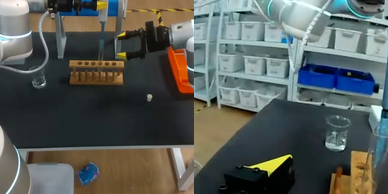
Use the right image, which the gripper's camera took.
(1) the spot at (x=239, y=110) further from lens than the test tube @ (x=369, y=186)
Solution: Yes
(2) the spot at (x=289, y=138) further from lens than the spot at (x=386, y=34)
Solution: No
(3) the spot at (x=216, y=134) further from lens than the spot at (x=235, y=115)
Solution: No
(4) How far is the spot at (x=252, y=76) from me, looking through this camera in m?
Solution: 2.19 metres
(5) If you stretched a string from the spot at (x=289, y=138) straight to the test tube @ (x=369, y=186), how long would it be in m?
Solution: 0.35 metres
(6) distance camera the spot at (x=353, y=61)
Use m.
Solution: 2.25 metres
